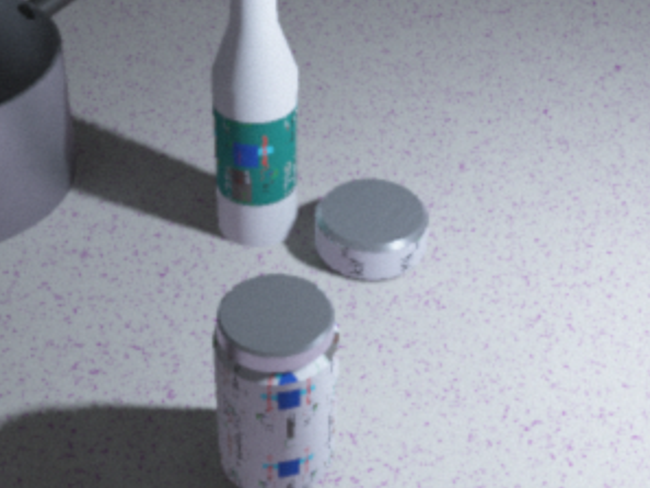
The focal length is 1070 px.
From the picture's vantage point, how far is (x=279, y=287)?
0.603m

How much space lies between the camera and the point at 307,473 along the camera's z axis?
2.089ft

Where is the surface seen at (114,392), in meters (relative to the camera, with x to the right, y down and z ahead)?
(-0.136, 0.096, 0.708)

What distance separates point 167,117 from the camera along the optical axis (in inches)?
37.07

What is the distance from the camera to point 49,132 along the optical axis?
0.803 meters

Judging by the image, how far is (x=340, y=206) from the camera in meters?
0.800

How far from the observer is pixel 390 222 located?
0.788 m

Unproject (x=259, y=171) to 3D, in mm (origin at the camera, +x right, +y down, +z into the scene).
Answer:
(-47, -52, 769)

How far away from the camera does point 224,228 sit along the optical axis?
0.820 meters

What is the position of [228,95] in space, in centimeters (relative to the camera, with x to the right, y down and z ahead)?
(-6.5, -10.1, 73.1)

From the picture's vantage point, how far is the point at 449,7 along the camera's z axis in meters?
1.102

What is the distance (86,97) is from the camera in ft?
3.153
